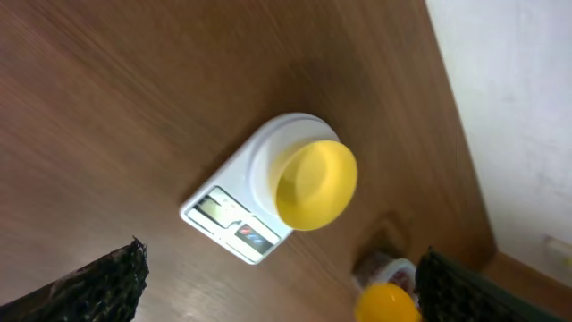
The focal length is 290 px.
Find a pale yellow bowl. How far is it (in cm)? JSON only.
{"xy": [315, 170], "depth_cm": 40.0}
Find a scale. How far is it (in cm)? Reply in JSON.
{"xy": [229, 209], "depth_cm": 38.2}
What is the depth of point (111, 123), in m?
0.307
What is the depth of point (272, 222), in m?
0.419
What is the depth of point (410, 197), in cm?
59.3
